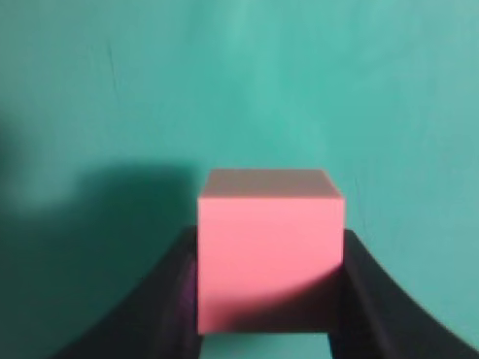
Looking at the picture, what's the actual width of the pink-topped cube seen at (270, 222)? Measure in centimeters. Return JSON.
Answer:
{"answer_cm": 3.0}
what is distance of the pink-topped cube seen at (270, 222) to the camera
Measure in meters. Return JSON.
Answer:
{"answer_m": 0.099}
